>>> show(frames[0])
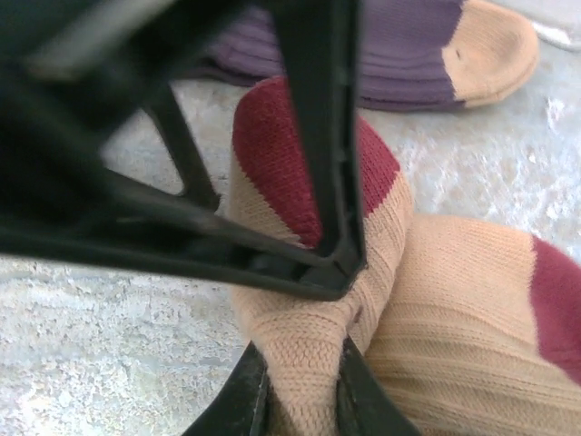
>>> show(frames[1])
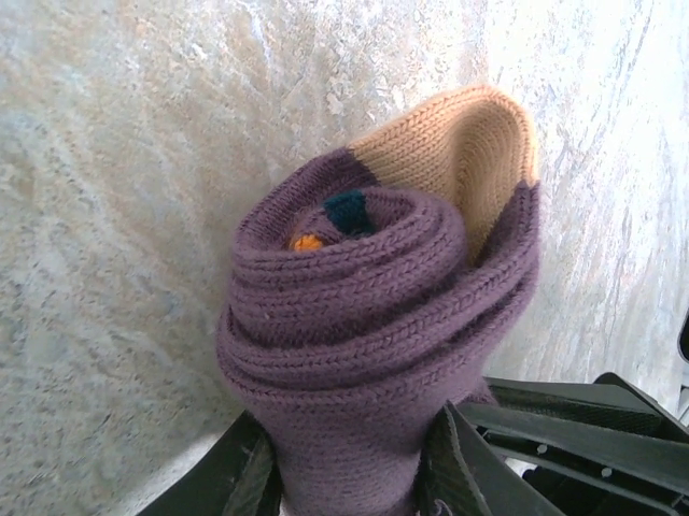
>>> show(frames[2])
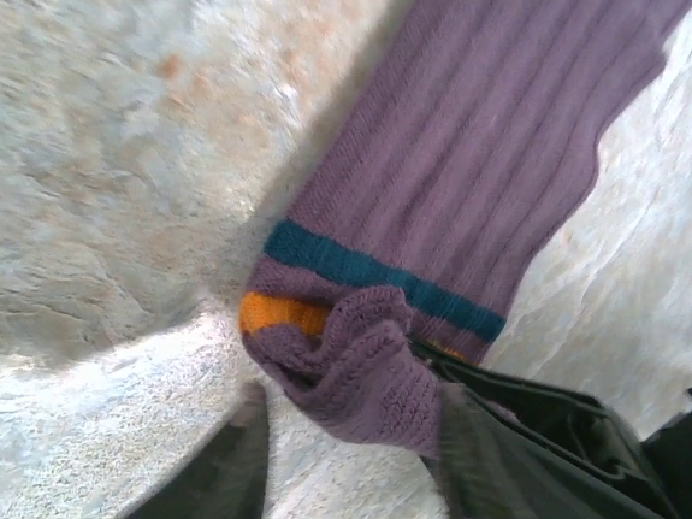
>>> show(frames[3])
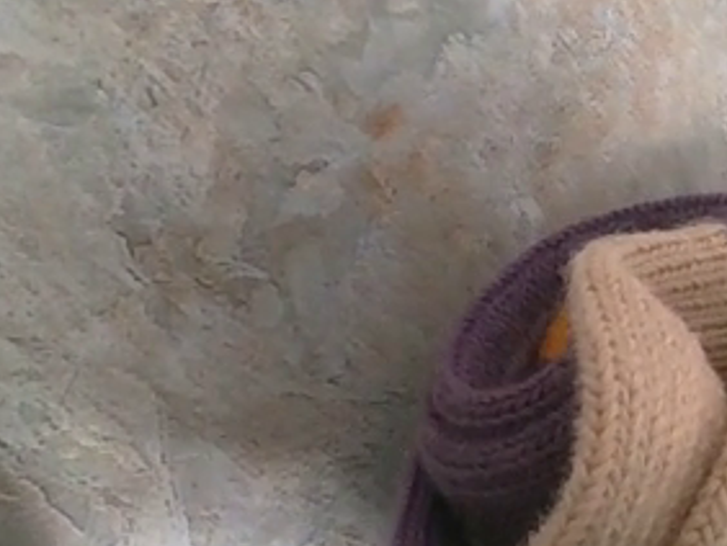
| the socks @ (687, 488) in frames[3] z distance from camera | 9.1 cm |
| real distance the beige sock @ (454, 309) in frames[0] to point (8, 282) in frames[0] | 15.6 cm |
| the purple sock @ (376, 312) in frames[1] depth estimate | 6.1 cm |
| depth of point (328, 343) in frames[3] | 12.1 cm |
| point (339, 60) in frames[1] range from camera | 10.7 cm |
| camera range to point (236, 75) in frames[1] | 9.0 cm |
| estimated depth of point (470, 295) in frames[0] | 11.2 cm |
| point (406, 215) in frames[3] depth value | 12.4 cm |
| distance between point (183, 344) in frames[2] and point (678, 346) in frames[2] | 27.0 cm |
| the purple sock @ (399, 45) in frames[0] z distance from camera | 18.4 cm |
